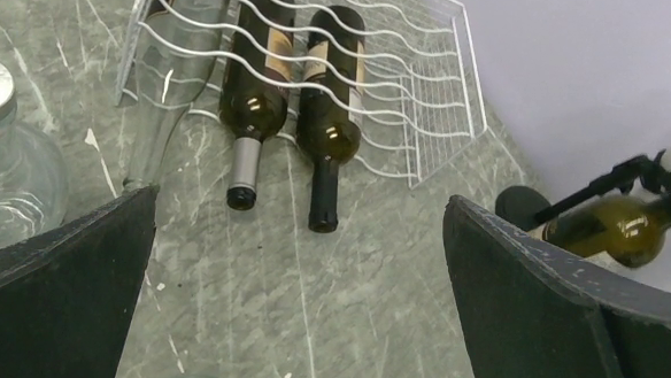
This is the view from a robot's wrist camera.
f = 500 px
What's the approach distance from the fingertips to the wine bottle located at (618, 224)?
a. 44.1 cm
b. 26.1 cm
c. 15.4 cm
c

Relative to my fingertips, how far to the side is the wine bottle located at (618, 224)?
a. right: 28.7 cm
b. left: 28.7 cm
a

